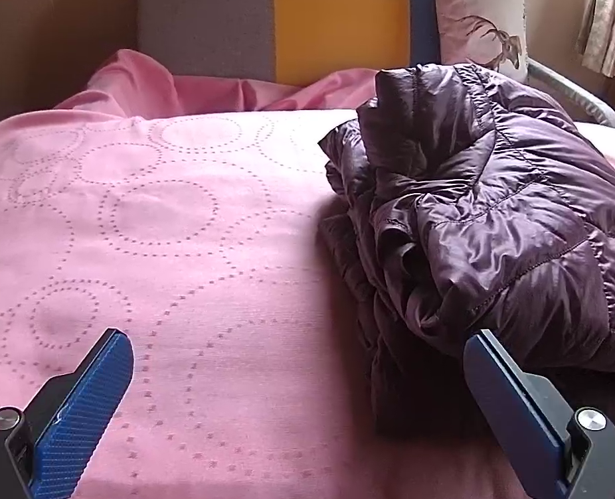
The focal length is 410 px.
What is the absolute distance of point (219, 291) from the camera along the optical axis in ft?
0.908

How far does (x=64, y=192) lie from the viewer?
0.365 meters

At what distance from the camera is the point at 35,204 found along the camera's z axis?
350 millimetres

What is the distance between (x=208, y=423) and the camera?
19.9cm

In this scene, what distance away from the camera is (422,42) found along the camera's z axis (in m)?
1.009

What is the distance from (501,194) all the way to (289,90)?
0.927 m

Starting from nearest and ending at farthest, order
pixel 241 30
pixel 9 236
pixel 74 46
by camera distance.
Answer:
1. pixel 9 236
2. pixel 241 30
3. pixel 74 46

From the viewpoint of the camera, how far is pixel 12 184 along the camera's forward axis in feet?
1.256

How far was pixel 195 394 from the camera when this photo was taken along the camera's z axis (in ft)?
0.698

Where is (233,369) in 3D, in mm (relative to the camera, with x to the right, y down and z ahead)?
(-42, 70, 228)

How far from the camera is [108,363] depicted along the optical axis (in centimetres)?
9.8

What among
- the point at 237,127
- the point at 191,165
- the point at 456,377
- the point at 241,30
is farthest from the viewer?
the point at 241,30

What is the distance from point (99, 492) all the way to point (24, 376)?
98 mm

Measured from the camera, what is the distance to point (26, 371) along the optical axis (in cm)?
21.0

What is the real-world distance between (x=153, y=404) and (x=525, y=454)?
0.630 ft

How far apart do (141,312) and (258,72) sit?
901mm

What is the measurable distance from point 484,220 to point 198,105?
958 millimetres

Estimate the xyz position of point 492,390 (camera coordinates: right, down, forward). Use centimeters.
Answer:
(4.7, 3.6, 9.3)

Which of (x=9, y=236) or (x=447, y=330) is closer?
(x=447, y=330)

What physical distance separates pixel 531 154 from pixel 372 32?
3.124 feet

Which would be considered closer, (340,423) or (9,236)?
(340,423)

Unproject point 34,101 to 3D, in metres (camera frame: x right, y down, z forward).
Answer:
(-1.015, -0.533, 1.204)

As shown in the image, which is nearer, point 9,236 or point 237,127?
point 9,236
